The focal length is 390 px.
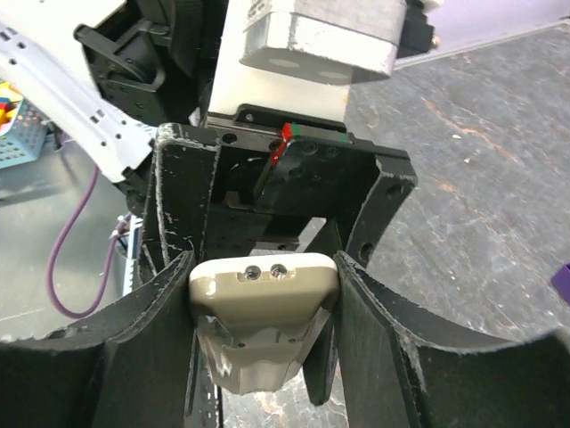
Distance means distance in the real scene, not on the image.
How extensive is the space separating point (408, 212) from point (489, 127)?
0.194 metres

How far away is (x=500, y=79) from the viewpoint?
24.72 inches

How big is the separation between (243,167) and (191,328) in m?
0.072

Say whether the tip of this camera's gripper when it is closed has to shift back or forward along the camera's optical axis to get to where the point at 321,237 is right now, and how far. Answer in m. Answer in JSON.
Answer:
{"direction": "forward", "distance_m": 0.054}

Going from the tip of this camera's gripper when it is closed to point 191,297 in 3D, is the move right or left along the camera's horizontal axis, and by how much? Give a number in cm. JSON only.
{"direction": "left", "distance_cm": 2.1}

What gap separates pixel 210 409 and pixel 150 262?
308 millimetres

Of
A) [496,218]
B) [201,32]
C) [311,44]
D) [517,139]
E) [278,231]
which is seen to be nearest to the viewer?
[311,44]

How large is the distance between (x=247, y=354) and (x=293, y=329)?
0.073ft

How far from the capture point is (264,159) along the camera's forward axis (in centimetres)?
16.5

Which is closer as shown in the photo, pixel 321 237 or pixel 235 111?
pixel 235 111

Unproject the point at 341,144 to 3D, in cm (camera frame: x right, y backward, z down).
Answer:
(2.3, -16.0, -2.8)

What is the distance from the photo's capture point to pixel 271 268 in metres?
0.118

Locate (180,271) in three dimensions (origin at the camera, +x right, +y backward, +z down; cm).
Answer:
(-3.3, -11.8, 1.8)

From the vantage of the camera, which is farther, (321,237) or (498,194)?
(498,194)

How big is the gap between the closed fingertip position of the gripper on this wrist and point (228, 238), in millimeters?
48

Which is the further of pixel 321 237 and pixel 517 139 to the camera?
pixel 517 139

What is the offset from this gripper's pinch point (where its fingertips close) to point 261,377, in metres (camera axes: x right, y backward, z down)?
(-0.002, -0.005, 0.049)

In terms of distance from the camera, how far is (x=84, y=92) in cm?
39.9

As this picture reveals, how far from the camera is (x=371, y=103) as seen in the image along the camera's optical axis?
645mm

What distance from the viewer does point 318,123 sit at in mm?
160

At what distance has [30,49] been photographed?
366 millimetres

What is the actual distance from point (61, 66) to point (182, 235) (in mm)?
341

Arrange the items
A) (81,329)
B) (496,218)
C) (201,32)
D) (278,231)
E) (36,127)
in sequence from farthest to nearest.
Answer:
(36,127), (496,218), (278,231), (201,32), (81,329)

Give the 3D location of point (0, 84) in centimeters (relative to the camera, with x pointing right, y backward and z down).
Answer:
(-61.7, -80.3, -28.1)

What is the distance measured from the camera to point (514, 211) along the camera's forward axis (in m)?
0.496

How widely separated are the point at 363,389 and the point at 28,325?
0.570 meters

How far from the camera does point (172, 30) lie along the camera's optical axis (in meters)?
0.196
